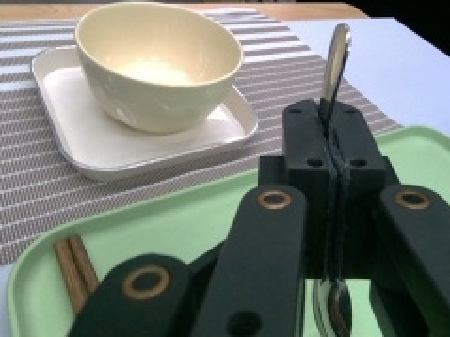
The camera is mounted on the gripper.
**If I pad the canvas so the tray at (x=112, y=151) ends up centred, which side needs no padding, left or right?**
right

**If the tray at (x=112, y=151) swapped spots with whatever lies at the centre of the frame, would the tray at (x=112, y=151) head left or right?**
right

